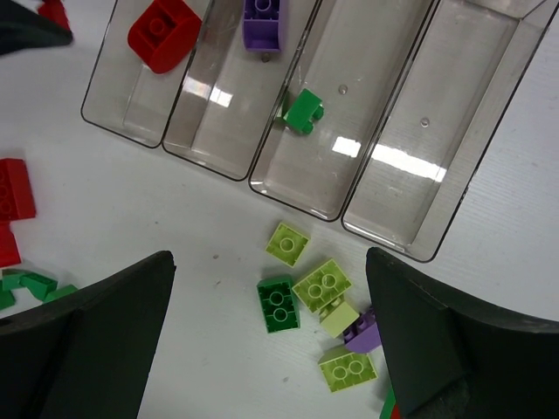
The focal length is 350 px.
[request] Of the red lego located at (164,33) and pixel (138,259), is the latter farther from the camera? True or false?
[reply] true
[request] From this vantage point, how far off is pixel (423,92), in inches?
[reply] I'd estimate 12 in.
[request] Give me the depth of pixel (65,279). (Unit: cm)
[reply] Estimated at 37 cm.
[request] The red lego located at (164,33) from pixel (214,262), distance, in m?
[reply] approx 0.21 m
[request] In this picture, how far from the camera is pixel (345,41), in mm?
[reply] Approximately 314 mm.
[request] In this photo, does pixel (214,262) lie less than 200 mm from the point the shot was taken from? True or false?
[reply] false
